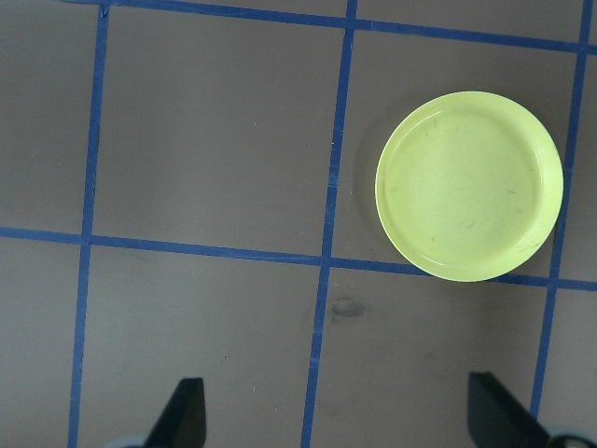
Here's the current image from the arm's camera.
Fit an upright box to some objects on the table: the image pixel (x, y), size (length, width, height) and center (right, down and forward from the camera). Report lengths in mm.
yellow-green plate: [468, 187]; [182, 178, 15]; [169, -36, 430] mm

